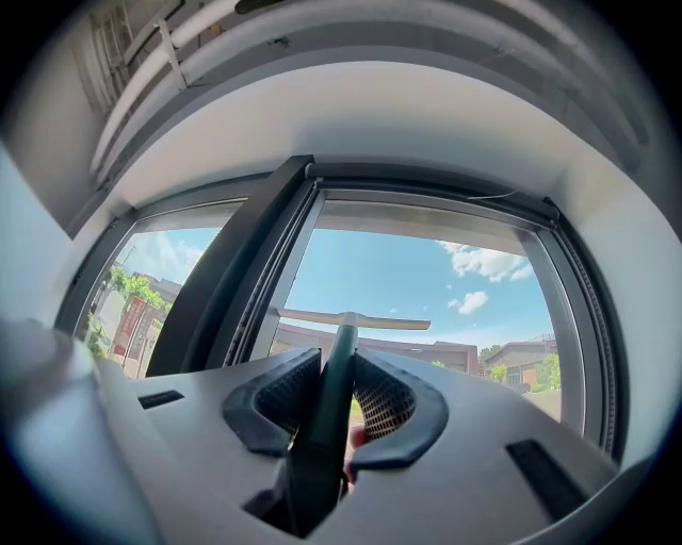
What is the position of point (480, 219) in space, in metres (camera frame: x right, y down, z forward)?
(0.396, -0.140, 0.352)

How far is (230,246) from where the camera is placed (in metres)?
0.234

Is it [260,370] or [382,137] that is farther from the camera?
[382,137]

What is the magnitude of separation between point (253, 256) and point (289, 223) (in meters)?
0.097

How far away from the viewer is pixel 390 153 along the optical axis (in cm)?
39.9

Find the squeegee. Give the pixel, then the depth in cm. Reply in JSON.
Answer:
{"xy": [333, 374], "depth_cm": 9.6}

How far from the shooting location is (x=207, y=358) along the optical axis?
16.0cm

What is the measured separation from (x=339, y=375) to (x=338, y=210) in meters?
0.427

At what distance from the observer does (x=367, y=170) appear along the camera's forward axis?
0.363 meters

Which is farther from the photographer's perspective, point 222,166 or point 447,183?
point 222,166

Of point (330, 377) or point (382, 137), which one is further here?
point (382, 137)

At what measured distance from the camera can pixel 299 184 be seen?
1.216 ft

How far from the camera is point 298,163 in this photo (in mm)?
401

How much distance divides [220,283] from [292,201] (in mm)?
229

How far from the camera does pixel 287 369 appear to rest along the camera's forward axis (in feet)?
0.239

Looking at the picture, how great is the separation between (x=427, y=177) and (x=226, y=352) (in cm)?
52.6

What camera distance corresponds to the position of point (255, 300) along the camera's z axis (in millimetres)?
218

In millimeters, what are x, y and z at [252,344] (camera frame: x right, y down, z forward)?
(-122, 106, 201)
